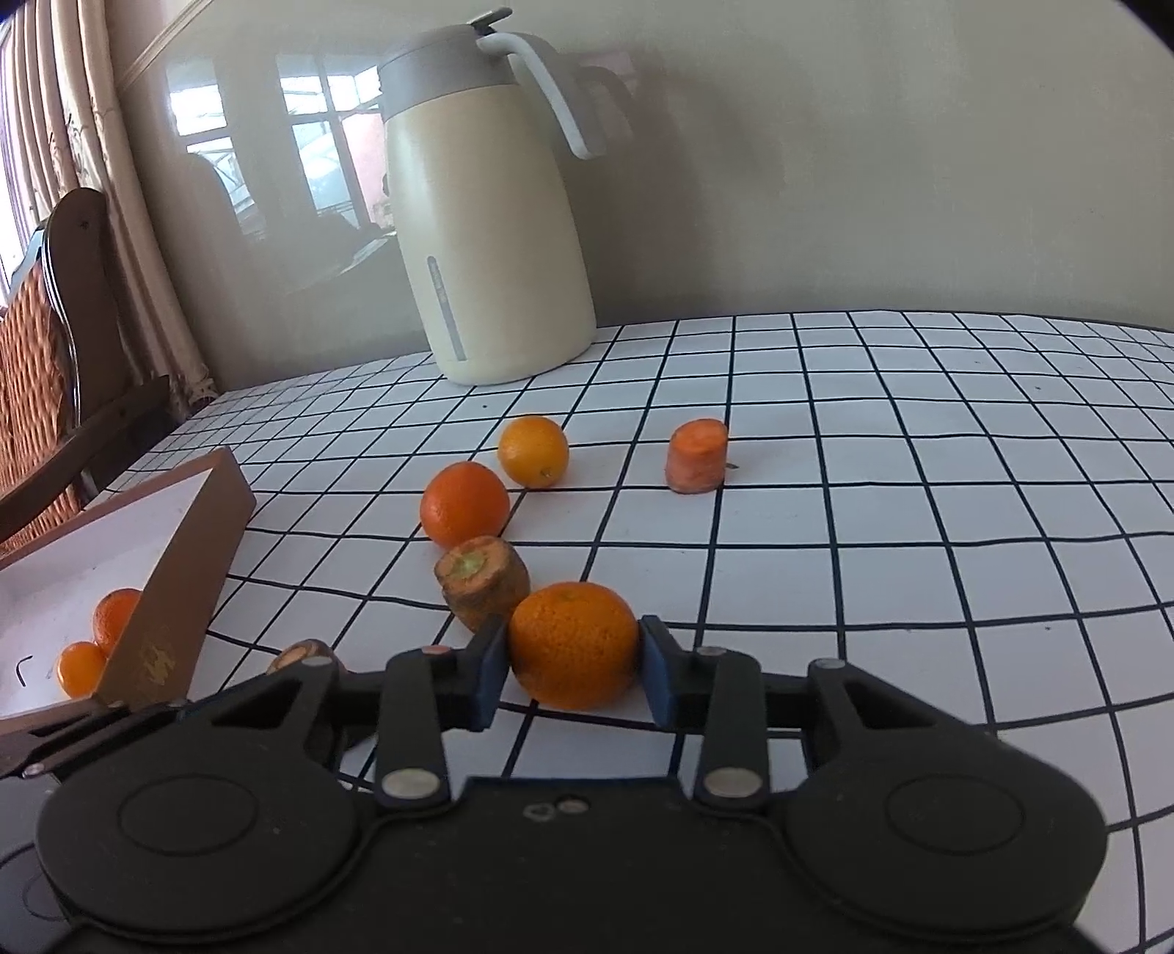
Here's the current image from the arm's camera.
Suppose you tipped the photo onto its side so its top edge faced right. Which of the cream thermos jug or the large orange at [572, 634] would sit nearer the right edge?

the cream thermos jug

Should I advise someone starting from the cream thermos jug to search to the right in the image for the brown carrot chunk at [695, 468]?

yes

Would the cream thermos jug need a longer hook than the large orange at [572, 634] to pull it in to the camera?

yes

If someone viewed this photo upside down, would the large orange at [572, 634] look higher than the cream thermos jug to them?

yes

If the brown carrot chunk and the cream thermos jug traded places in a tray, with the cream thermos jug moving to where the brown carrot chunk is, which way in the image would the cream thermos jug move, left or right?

right

